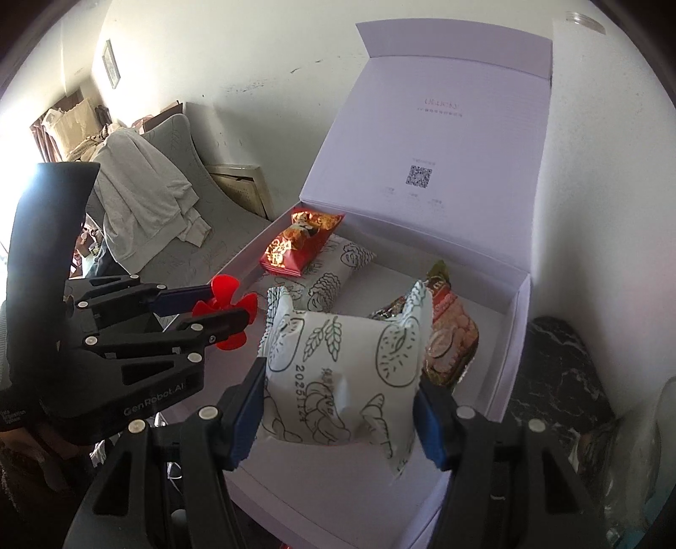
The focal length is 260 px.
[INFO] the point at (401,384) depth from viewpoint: 9 centimeters.
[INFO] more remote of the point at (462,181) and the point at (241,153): The point at (241,153).
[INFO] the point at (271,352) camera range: 10 centimeters.
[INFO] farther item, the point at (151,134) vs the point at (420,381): The point at (151,134).
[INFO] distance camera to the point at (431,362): 14 centimeters.
